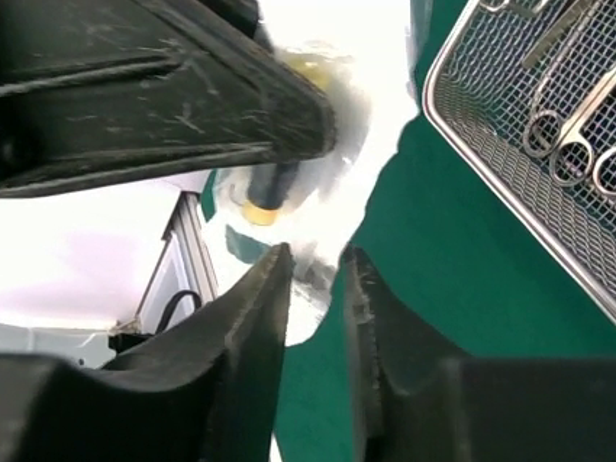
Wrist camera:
Q1. does the surface at 425,226 exceed 30 centimetres in distance from the camera
A1. Yep

Q2. What distance separates the surface at 297,51 from the camera (cm)? Digits only.
A2. 12.1

Q3. Need depth of the surface at 381,81 from the camera. Measure in cm. Digits only.
A3. 10.9

Q4. How far off is the surface at 118,348 from the surface at 381,81 (cm)? Digits only.
A4. 51.7

Q5. How far does the camera sit from the surface at 148,129 (cm)? Digits only.
A5. 12.9

Q6. Check whether the distance from the camera to the surface at 238,222 is below 8.1 centimetres.
A6. Nope

Q7. From where this photo was taken, how far away is the surface at 118,348 (cm)? Digits only.
A7. 56.5

Q8. distance camera the surface at 273,3
Measure in cm. Digits only.
A8. 11.8

